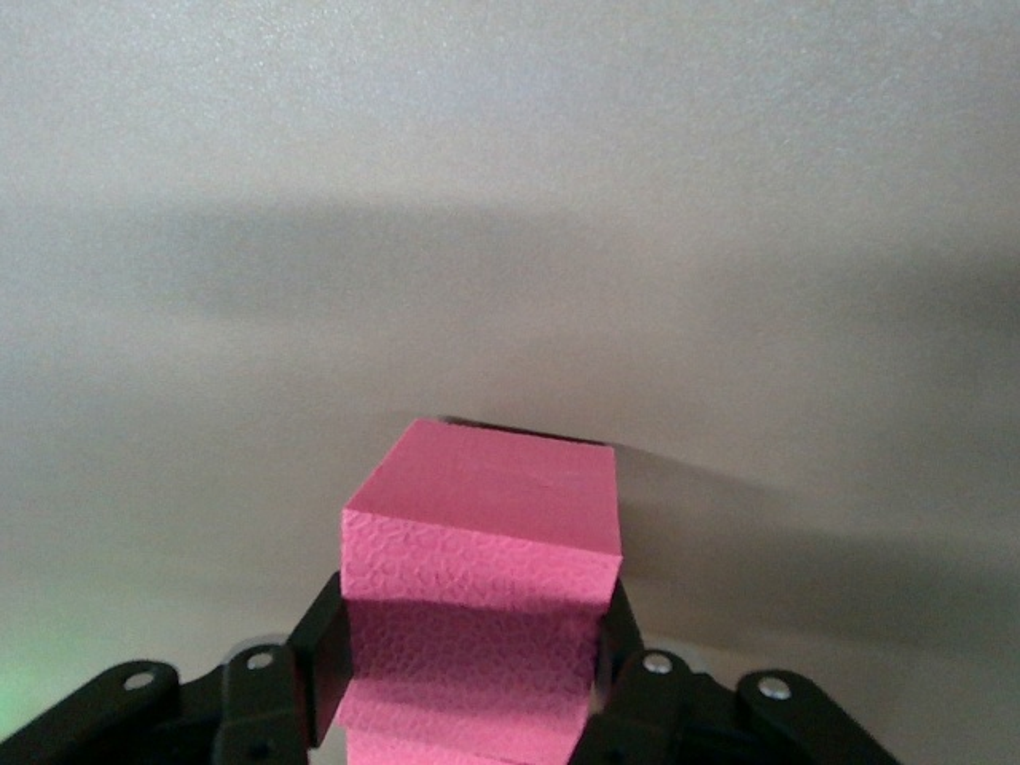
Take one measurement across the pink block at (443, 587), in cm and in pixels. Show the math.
True size ≈ 5.7 cm
Edges: (342, 572), (602, 611)
Apparent size = sqrt((602 - 342)^2 + (611 - 572)^2) = 263 px
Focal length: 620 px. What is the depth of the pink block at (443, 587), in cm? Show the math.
Distance from the camera = focal length * true size / apparent size = 620 * 5.7 / 263 = 13.4 cm
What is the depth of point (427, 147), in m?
0.163
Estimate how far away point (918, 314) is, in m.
0.155
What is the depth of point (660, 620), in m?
0.201
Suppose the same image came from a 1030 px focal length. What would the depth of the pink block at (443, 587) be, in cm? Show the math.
Distance from the camera = focal length * true size / apparent size = 1030 * 5.7 / 263 = 22.3 cm
